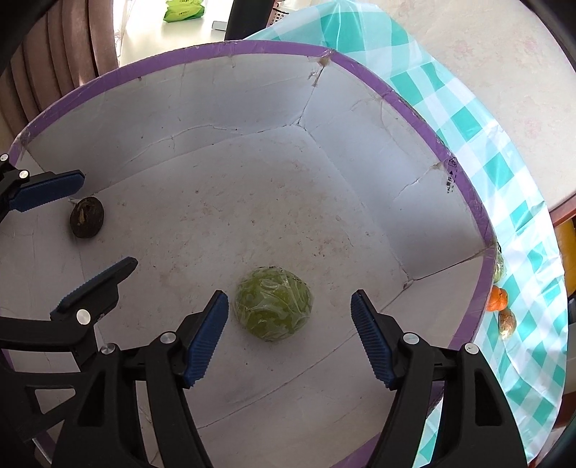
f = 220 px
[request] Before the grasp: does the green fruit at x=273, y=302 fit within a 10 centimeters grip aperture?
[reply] Yes
